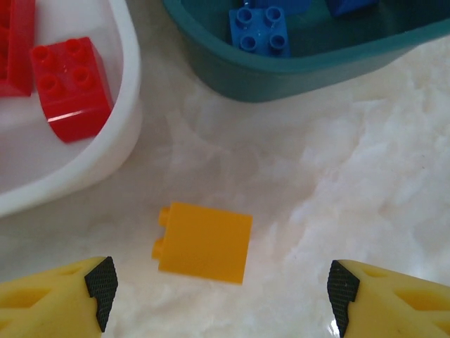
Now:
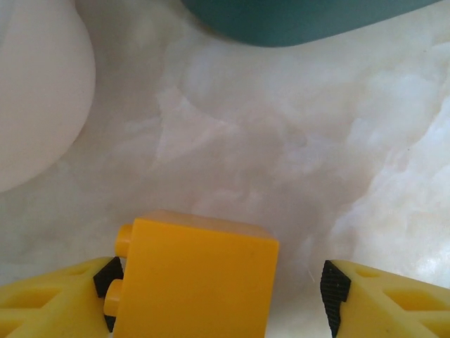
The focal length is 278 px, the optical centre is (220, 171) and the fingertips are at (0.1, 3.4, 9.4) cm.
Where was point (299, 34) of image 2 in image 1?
[269, 95]
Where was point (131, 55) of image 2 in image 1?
[161, 103]
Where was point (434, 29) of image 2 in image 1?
[354, 92]
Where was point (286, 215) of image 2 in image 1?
[260, 208]
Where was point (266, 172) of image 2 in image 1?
[247, 180]
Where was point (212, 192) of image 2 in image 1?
[212, 193]
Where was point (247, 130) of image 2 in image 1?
[235, 153]
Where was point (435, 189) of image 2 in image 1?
[357, 193]
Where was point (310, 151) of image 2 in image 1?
[276, 167]
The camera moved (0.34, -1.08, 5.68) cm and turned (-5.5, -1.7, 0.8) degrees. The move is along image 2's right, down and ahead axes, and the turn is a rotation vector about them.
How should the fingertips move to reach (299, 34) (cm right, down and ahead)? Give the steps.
In image 1: (269, 95)
Lens distortion: small
With the camera's turn undone = (269, 95) rotated by (5.5, 1.7, -0.8) degrees = (278, 64)
Parallax in y = 64 - 34 = 30 px
Pixels from centre = 64 - 171 = -107 px
Depth = (focal length · move down - pixels from centre · move ahead) / parallax = (278 · (-1.08) - (-107) · 5.68) / 30 = (-300.24 - (-607.76)) / 30 = 307.52 / 30 = 10.3 cm
Right of the camera = (x - centre x) · depth / focal length = (299 - 220) · 10.3 / 278 = 2.9 cm
Down from the camera = (y - centre y) · depth / focal length = (34 - 171) · 10.3 / 278 = -5.1 cm
Offset = (right, down, depth) - fingertips = (2.9, -5.1, 10.3) - (0.1, 3.4, 9.4) = (2.8, -8.5, 0.9) cm
Between the fingers? no
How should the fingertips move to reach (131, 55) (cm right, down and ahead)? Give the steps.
In image 1: (161, 103)
Lens distortion: small
With the camera's turn undone = (161, 103) rotated by (5.5, 1.7, -0.8) degrees = (167, 75)
Parallax in x = 167 - 131 = 36 px
Pixels from centre = 167 - 220 = -53 px
Depth = (focal length · move right - pixels from centre · move ahead) / parallax = (278 · 0.34 - (-53) · 5.68) / 36 = (94.52 - (-301.04)) / 36 = 395.56 / 36 = 11.0 cm
Right of the camera = (x - centre x) · depth / focal length = (131 - 220) · 11.0 / 278 = -3.5 cm
Down from the camera = (y - centre y) · depth / focal length = (55 - 171) · 11.0 / 278 = -4.6 cm
Offset = (right, down, depth) - fingertips = (-3.5, -4.6, 11.0) - (0.1, 3.4, 9.4) = (-3.6, -8.0, 1.6) cm
Between the fingers? no
